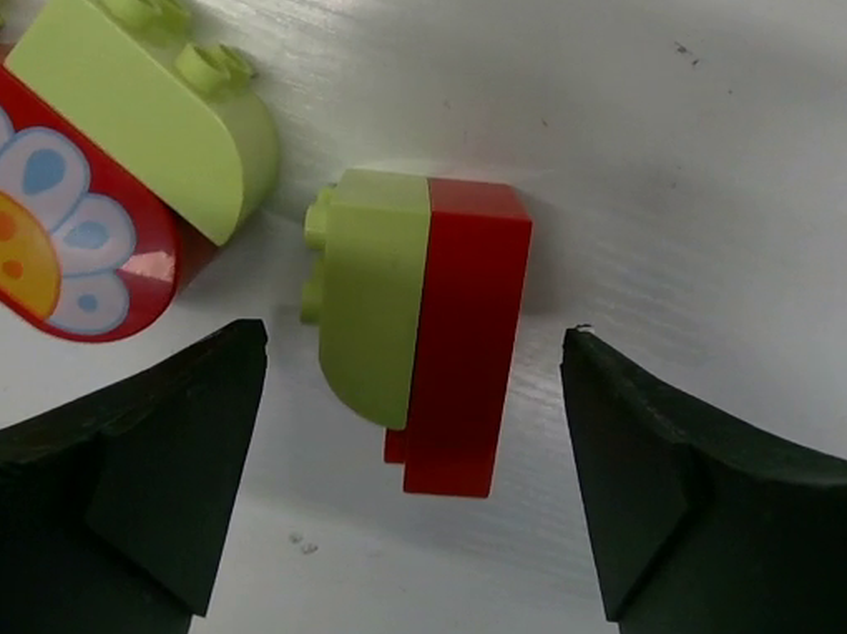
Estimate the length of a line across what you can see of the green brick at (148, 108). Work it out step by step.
Real size ≈ 2.5 cm
Edges: (110, 154), (201, 46)
Size in pixels = √((201 - 110)² + (154 - 46)²) = 141 px
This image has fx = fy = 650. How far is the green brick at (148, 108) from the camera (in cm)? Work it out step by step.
Depth = focal length × real size / size in pixels = 650 × 2.5 / 141 = 11.5 cm
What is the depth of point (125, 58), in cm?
11.0
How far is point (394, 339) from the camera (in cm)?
12.8
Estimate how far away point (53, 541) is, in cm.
7.1
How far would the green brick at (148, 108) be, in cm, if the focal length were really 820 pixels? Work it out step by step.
Depth = focal length × real size / size in pixels = 820 × 2.5 / 141 = 14.5 cm
